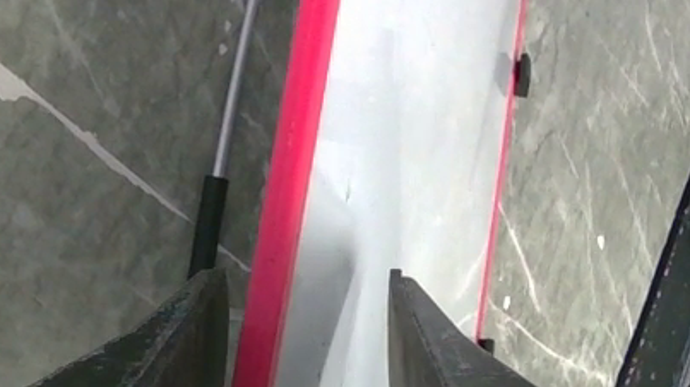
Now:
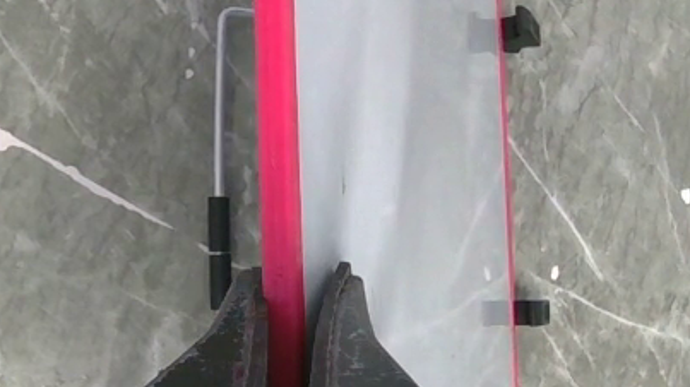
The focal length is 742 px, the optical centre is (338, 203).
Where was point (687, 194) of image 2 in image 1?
[601, 240]
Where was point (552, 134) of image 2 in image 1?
[516, 170]
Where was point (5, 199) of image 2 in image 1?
[9, 161]
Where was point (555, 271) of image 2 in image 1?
[507, 301]
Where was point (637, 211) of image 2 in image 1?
[568, 251]
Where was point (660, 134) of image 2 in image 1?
[588, 183]
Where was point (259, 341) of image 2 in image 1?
on the gripper
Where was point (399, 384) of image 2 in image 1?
on the gripper
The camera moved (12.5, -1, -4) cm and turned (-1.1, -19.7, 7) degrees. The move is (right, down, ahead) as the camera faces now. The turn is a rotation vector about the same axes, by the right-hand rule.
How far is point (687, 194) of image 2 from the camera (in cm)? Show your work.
In image 1: (601, 240)
Lens distortion: small
Corrected for the turn = (601, 240) rotated by (1.1, 19.7, -7) degrees = (945, 175)
Shift in x = 945 − 687 = 258 px
Pixels from centre = 945 − 338 = 607 px
Depth = (focal length × move right − pixels from centre × move ahead) ÷ shift = (742 × 12.5 − 607 × (-4)) ÷ 258 = (9275 − (-2428)) ÷ 258 = 11703 ÷ 258 = 45.4 cm
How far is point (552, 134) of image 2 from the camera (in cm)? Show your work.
In image 1: (516, 170)
Lens distortion: small
Corrected for the turn = (516, 170) rotated by (1.1, 19.7, -7) degrees = (815, 107)
Shift in x = 815 − 552 = 263 px
Pixels from centre = 815 − 338 = 477 px
Depth = (focal length × move right − pixels from centre × move ahead) ÷ shift = (742 × 12.5 − 477 × (-4)) ÷ 263 = (9275 − (-1908)) ÷ 263 = 11183 ÷ 263 = 42.5 cm
